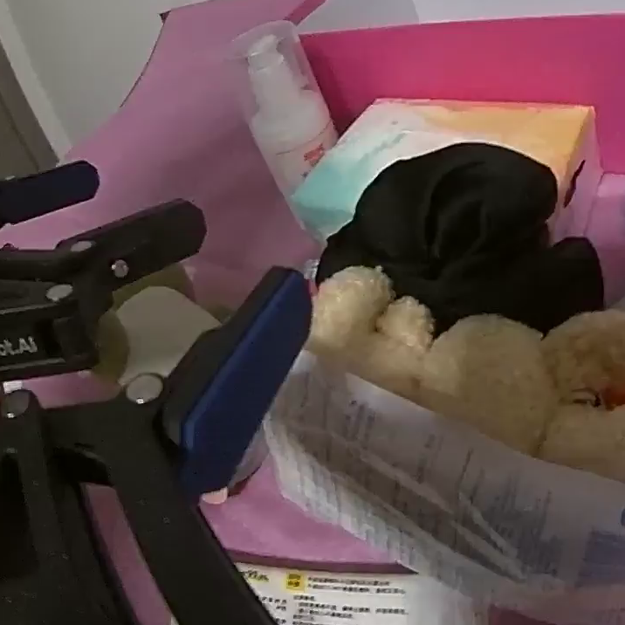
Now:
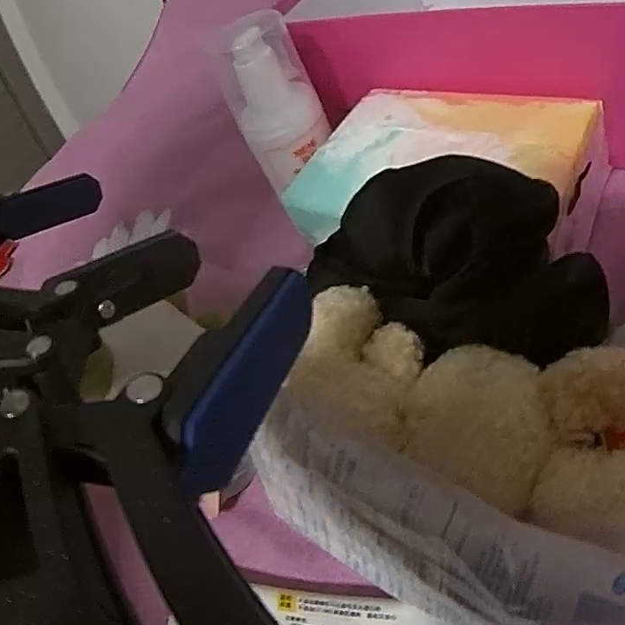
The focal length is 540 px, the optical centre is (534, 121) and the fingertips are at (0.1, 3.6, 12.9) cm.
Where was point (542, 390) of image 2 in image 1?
[546, 353]
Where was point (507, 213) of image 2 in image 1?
[512, 197]
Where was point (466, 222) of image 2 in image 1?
[476, 204]
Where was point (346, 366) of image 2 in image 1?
[361, 337]
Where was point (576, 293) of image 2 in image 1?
[573, 277]
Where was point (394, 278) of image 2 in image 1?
[405, 261]
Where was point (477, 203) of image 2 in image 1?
[486, 185]
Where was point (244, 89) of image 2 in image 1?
[257, 94]
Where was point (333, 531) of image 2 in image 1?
[345, 502]
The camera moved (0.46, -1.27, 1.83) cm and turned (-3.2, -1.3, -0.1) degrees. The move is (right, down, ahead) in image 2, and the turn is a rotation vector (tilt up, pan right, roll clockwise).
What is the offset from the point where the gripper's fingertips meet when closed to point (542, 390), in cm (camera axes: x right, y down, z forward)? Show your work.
Match in image 1: (546, 353)
Lens distortion: too large to triangulate
Depth by eye ≈ 12.9 cm
Right of the camera ≈ 0.2 cm
Down from the camera ≈ 7.1 cm
From the fingertips = (right, down, depth) - fingertips = (0.2, 7.1, 12.9) - (0.1, 3.6, 12.9) = (0.1, 3.5, 0.0) cm
Between the fingers? no
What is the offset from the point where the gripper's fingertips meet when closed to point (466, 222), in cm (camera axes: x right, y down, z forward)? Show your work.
Match in image 1: (476, 204)
Lens distortion: small
Corrected for the turn = (476, 204) rotated by (3.2, 1.3, 0.1) degrees = (489, 173)
Parallax in y = 173 - 222 = -49 px
Pixels from centre = 173 - 121 = 52 px
Depth = (focal length · move down - pixels from centre · move ahead) / parallax = (540 · (-1.27) - 52 · 1.83) / (-49) = (-685.8 - 95.16) / (-49) = -780.96 / (-49) = 15.9 cm
Right of the camera = (x - centre x) · depth / focal length = (466 - 534) · 15.9 / 540 = -2.0 cm
Down from the camera = (y - centre y) · depth / focal length = (222 - 121) · 15.9 / 540 = 3.0 cm
From the fingertips = (right, down, depth) - fingertips = (-2.0, 3.0, 15.9) - (0.1, 3.6, 12.9) = (-2.1, -0.6, 3.0) cm
Between the fingers? no
